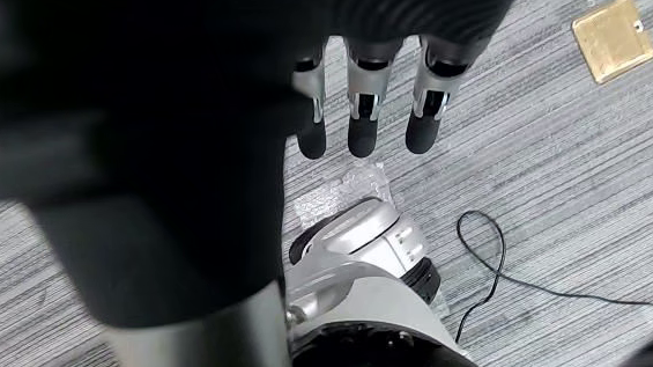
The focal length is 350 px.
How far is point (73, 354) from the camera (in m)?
0.67
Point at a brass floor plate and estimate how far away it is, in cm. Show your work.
Location: (611, 36)
Opposite edges: (599, 10), (629, 70)
Apparent size = √((629 - 599)² + (70 - 10)²) = 67 px
Physical size ≈ 11.6 cm
Depth = focal length × physical size / apparent size = 350 × 11.6 / 67 = 60.6 cm
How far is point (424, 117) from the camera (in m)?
0.17
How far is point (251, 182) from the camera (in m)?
0.07
